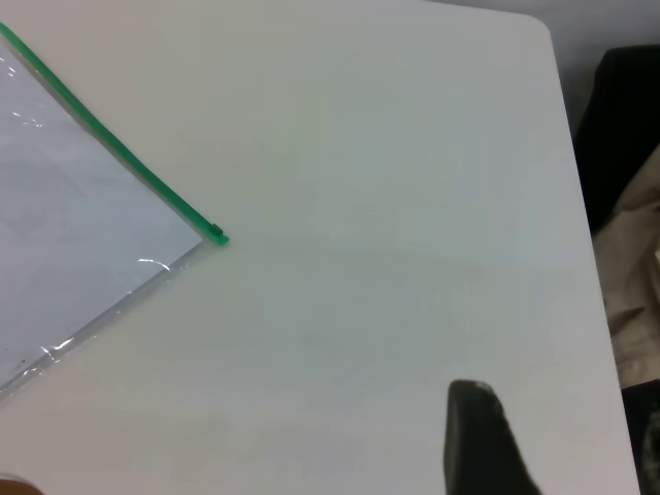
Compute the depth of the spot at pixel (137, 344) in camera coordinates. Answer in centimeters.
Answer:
about 48.5 cm
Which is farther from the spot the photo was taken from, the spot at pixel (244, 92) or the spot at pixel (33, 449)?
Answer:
the spot at pixel (244, 92)
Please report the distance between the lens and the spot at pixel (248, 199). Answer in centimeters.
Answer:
about 56.3 cm
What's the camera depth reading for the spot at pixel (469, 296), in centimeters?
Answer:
about 53.6 cm
